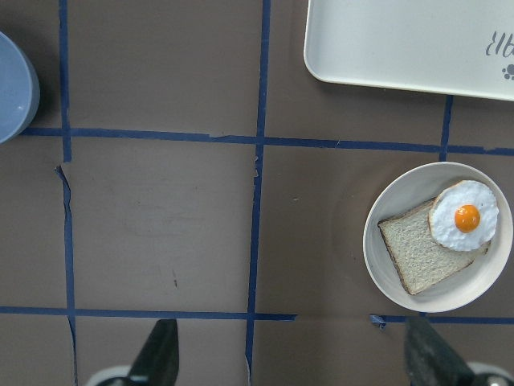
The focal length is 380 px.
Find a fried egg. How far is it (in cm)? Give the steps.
Location: (463, 215)
Edge pixels: (463, 181), (463, 250)
Size in pixels = 250 − 181 = 69 px
True size ≈ 8.8 cm
Depth = focal length × true size / size in pixels = 380 × 8.8 / 69 = 48.5 cm
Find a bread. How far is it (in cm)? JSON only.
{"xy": [423, 263], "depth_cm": 48.7}
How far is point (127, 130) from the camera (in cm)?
45.8
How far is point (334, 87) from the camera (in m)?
0.46
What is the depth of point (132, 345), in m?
0.52
